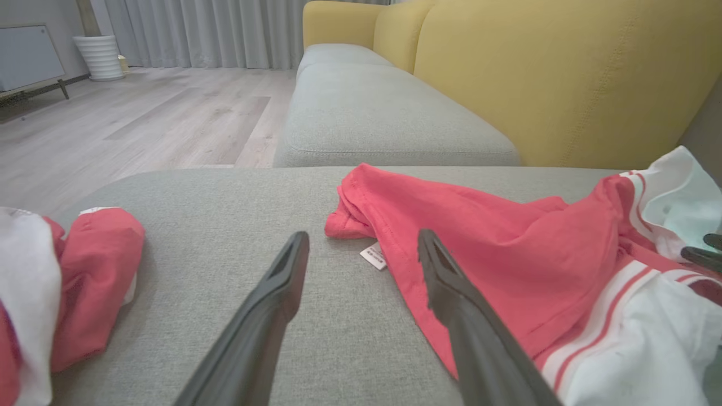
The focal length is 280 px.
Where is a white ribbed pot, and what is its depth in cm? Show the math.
Position in the image: (102, 56)
Edge pixels: (84, 61), (118, 53)
Size in the image = sqrt((118 - 84)^2 + (61 - 53)^2) = 35 px
Physical size ≈ 29.7 cm
Distance = focal length * physical size / size in the image = 280 * 29.7 / 35 = 237.6 cm
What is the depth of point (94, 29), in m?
2.328
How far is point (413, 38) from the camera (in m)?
1.466
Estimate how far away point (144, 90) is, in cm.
222.1
